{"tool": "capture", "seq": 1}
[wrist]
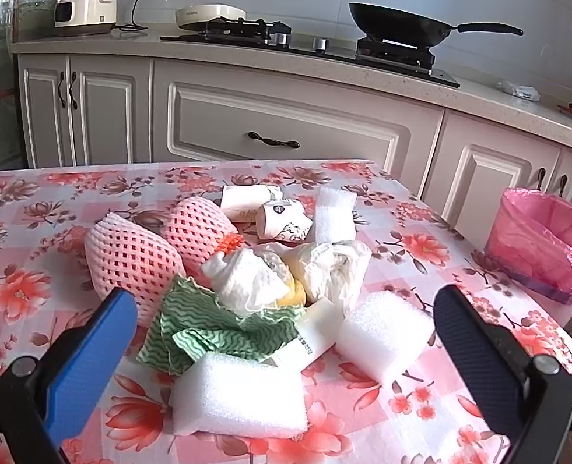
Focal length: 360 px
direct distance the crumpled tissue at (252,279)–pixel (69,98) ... 1.114 m.
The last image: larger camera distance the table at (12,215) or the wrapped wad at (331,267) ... The table.
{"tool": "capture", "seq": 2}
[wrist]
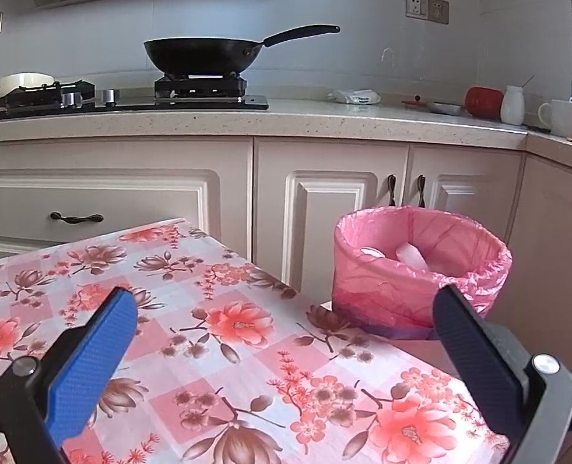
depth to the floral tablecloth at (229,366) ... 0.326 m.
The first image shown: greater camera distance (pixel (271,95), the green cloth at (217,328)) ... Pixel (271,95).
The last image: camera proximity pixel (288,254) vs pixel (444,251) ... Pixel (444,251).
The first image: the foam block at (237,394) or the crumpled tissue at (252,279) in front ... The foam block.
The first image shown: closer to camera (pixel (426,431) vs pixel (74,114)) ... Pixel (426,431).
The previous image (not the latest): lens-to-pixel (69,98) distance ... 0.986 m.
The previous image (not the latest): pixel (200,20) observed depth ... 0.982 m.
